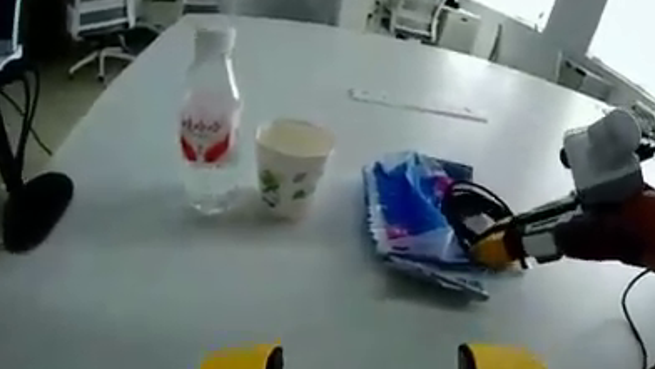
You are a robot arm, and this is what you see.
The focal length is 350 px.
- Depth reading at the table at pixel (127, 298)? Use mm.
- 220 mm.
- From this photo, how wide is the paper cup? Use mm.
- 59 mm.
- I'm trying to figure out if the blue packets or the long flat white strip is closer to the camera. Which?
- The blue packets.
